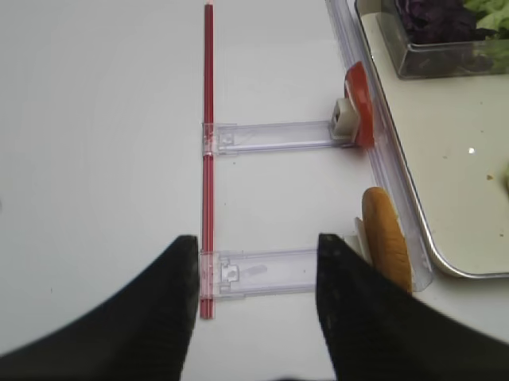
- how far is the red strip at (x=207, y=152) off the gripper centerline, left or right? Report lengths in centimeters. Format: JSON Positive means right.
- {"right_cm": -4.7}
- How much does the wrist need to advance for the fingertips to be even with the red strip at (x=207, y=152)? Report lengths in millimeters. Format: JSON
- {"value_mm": 274}
